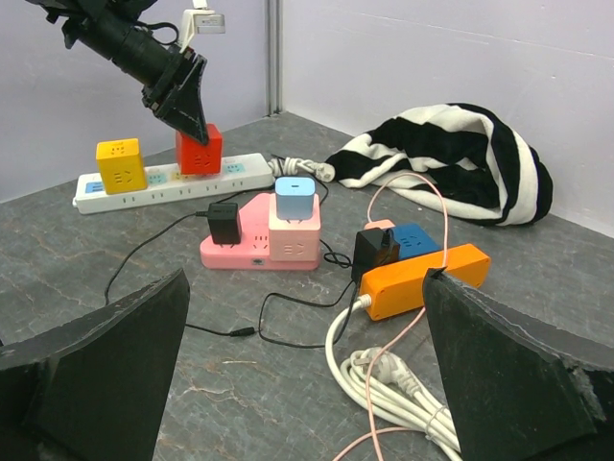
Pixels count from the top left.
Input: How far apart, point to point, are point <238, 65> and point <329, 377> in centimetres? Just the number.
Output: 77.4
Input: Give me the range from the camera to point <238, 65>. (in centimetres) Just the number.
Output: 94.9
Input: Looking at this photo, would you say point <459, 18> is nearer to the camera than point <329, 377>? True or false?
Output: false
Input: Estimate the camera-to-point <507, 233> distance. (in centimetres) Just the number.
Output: 61.8
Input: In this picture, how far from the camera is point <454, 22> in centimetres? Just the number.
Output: 69.2
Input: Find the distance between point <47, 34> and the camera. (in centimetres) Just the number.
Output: 66.0
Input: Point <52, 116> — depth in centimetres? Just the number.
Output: 71.7
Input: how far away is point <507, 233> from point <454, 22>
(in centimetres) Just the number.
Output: 36.6
